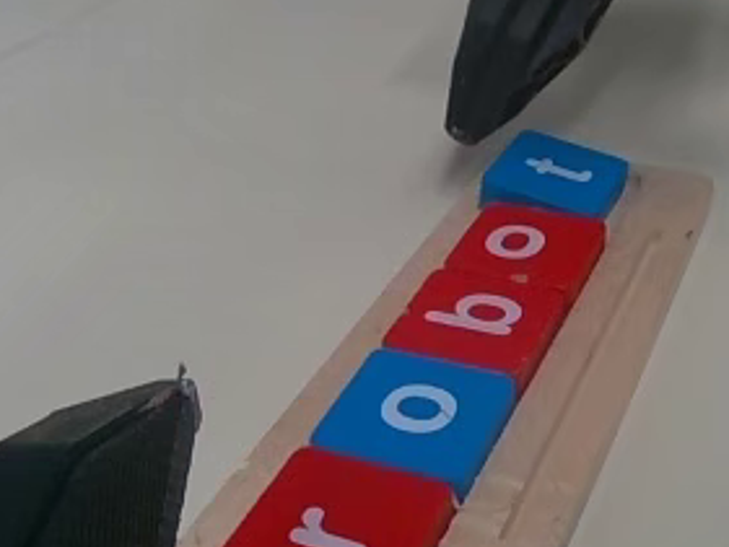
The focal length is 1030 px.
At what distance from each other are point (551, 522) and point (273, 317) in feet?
0.312

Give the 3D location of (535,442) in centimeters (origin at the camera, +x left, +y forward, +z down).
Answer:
(-3.2, 18.7, 3.1)

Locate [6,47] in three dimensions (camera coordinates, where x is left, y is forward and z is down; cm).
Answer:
(13.6, 40.9, -8.7)

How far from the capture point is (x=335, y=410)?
194mm

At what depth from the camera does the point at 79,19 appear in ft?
1.420

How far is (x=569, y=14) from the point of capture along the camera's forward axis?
0.874 ft

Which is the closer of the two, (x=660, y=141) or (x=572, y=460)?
(x=572, y=460)

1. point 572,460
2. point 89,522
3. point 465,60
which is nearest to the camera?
point 89,522

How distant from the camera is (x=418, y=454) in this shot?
18.2cm

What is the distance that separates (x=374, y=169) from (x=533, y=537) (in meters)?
0.152

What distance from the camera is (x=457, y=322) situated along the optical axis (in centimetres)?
21.9

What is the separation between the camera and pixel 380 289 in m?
0.249

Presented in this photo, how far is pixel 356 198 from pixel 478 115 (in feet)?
0.133

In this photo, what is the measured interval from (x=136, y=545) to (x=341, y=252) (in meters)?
0.179

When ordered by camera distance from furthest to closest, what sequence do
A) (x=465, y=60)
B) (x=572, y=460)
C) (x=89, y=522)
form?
(x=465, y=60)
(x=572, y=460)
(x=89, y=522)

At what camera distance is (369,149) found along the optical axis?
0.309 metres

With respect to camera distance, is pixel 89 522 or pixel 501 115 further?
pixel 501 115

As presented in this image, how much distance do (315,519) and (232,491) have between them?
2.3 cm

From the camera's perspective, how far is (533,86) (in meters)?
0.274

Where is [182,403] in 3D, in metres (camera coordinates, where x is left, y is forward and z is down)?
(0.017, 0.100, 0.012)

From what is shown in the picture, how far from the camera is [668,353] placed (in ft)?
0.706
